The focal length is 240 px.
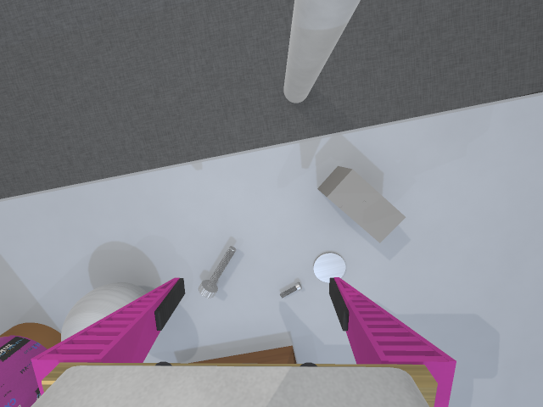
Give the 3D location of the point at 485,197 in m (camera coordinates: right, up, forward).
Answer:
(0.160, 0.004, 0.177)

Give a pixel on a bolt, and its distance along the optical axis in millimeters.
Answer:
(209,286), 186 millimeters

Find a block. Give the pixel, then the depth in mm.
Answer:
[361,203], 145 mm

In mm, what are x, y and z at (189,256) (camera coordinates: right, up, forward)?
(-66, -43, 192)

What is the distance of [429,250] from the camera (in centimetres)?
18.7

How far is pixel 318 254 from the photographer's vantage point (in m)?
0.189

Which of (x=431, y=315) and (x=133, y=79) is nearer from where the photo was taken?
(x=431, y=315)

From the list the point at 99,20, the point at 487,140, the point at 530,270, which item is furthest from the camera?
the point at 99,20

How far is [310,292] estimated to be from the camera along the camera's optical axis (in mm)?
196

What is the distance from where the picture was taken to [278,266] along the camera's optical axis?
0.192 metres

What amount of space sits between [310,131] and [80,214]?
2.611ft

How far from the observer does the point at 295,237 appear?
0.187 m

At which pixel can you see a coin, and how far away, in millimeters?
[328, 266], 189 millimeters

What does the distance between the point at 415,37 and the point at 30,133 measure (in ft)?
4.684

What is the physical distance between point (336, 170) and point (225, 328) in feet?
0.530

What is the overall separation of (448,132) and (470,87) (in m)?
0.947

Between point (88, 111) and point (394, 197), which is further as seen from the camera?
point (88, 111)

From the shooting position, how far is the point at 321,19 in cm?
32.0

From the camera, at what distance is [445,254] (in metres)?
0.187

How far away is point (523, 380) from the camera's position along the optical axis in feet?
0.692
